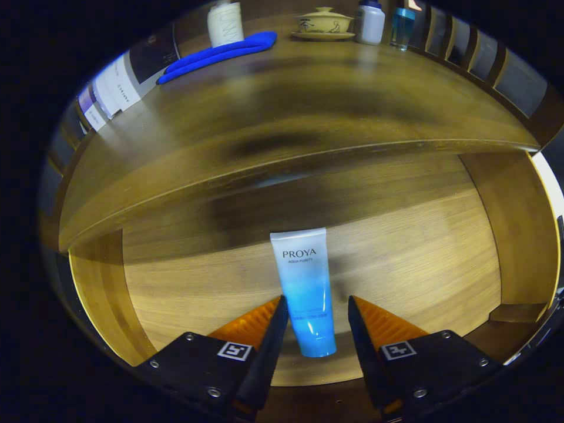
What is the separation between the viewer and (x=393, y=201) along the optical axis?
6.25 inches

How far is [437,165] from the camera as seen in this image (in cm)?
16.2

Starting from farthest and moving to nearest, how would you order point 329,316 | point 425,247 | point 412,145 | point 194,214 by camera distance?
1. point 194,214
2. point 425,247
3. point 329,316
4. point 412,145

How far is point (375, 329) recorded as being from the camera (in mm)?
79

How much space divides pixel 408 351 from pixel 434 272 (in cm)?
12.8

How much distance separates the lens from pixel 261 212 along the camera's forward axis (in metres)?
0.17

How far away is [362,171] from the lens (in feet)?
0.56

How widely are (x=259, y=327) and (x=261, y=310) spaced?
2.4 centimetres

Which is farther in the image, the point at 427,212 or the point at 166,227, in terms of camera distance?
the point at 166,227

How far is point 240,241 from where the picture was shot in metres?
0.17

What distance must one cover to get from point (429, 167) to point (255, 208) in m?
0.19

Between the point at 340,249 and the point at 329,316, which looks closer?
the point at 329,316

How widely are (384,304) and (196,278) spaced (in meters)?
0.18

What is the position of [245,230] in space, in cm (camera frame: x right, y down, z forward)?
(-3.3, 1.9, 17.0)

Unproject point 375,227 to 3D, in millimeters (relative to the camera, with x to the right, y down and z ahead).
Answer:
(82, 16, 154)

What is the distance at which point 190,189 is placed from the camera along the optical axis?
0.241 feet

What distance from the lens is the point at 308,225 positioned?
6.44 inches

